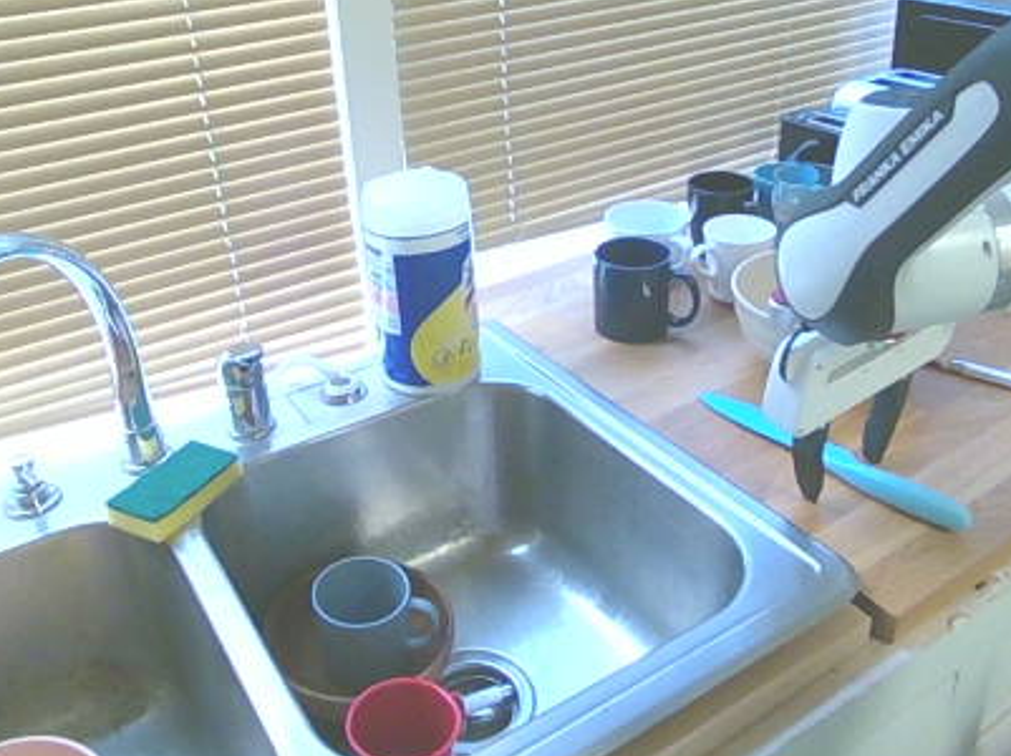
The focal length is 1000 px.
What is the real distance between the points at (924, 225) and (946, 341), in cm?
34.4
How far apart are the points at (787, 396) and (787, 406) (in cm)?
0.8
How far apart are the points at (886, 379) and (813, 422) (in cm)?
8.8
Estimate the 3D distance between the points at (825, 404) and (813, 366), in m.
0.048
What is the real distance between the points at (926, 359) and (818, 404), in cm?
14.0
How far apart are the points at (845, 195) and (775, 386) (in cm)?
21.2
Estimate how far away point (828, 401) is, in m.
0.769
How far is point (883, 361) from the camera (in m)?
0.796
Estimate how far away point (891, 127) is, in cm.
68.3
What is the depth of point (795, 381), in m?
0.744
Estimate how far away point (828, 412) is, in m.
0.774
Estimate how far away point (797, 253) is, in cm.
63.5
